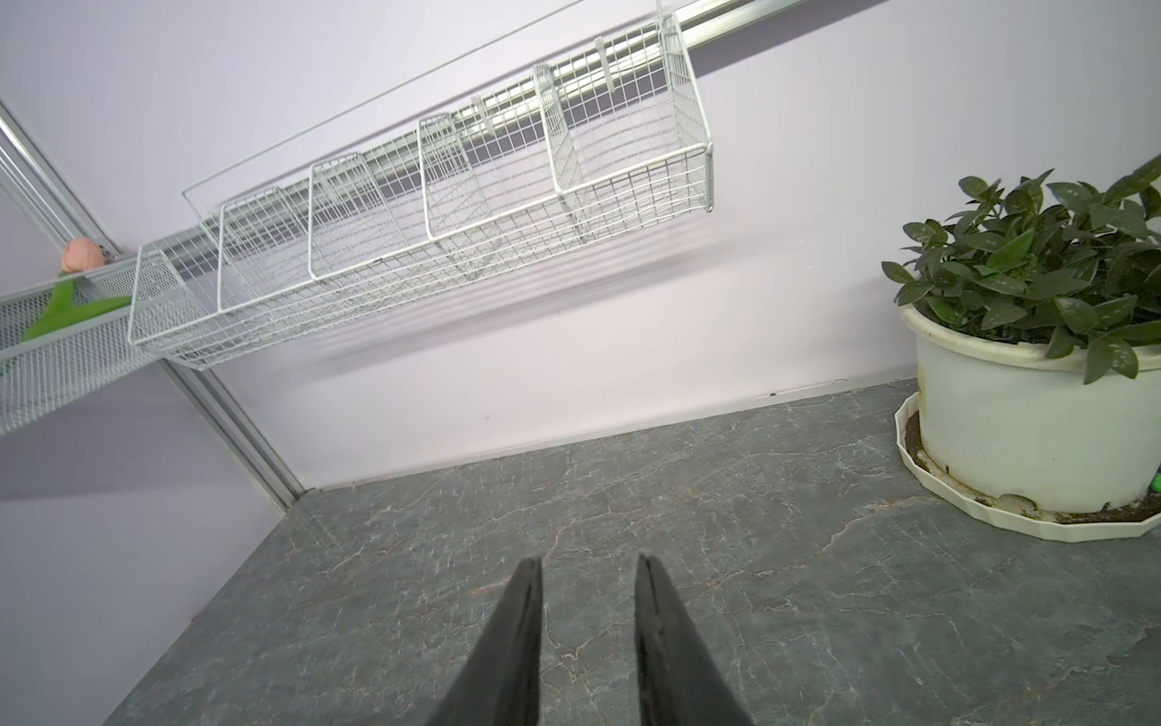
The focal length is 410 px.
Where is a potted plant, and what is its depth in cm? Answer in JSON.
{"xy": [1030, 293], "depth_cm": 24.0}
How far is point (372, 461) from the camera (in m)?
0.681
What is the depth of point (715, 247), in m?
0.474
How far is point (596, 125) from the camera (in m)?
0.419
